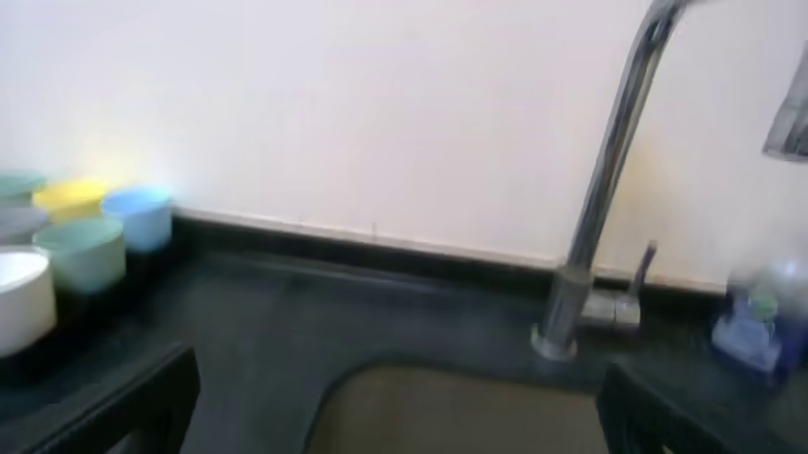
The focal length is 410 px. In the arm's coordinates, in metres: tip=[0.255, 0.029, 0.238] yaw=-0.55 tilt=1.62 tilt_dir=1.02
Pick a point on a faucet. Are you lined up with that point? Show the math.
Faucet: at (578, 304)
Spot straight below the gripper: below the picture
Error right in the picture ≈ 0.179 m
Error up in the picture ≈ 0.262 m
Picture right, in the arm's axes = (cos(yaw), sin(yaw)) = (cos(-0.55), sin(-0.55)) = (0.853, -0.523)
Picture up, in the arm's axes = (-sin(yaw), cos(yaw)) = (0.523, 0.853)
Move = error right × picture right + error up × picture up = 0.179 × (0.853, -0.523) + 0.262 × (0.523, 0.853) = (0.290, 0.130) m
Target = tip + move = (0.255, 0.029) + (0.290, 0.130) = (0.545, 0.159) m
Distance to move = √(0.290² + 0.130²) = 0.318 m
Lined up (within 0.02 m)? 0.318 ≥ 0.02, so no
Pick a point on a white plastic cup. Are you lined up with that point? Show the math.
White plastic cup: at (27, 284)
Spot straight below the gripper: below the picture
Error right in the picture ≈ -0.306 m
Error up in the picture ≈ 0.204 m
Picture right, in the arm's axes = (cos(yaw), sin(yaw)) = (cos(-0.55), sin(-0.55)) = (0.853, -0.523)
Picture up, in the arm's axes = (-sin(yaw), cos(yaw)) = (0.523, 0.853)
Move = error right × picture right + error up × picture up = -0.306 × (0.853, -0.523) + 0.204 × (0.523, 0.853) = (-0.154, 0.334) m
Target = tip + move = (0.255, 0.029) + (-0.154, 0.334) = (0.101, 0.363) m
Distance to move = √((-0.154)² + 0.334²) = 0.368 m
Lined up (within 0.02 m)? 0.368 ≥ 0.02, so no
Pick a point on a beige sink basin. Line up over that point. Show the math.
Beige sink basin: at (410, 410)
Spot straight below the gripper: below the picture
Error right in the picture ≈ 0.019 m
Error up in the picture ≈ 0.184 m
Picture right, in the arm's axes = (cos(yaw), sin(yaw)) = (cos(-0.55), sin(-0.55)) = (0.853, -0.523)
Picture up, in the arm's axes = (-sin(yaw), cos(yaw)) = (0.523, 0.853)
Move = error right × picture right + error up × picture up = 0.019 × (0.853, -0.523) + 0.184 × (0.523, 0.853) = (0.112, 0.147) m
Target = tip + move = (0.255, 0.029) + (0.112, 0.147) = (0.367, 0.176) m
Distance to move = √(0.112² + 0.147²) = 0.185 m
Lined up to begin with (within 0.02 m)? 0.185 ≥ 0.02, so no
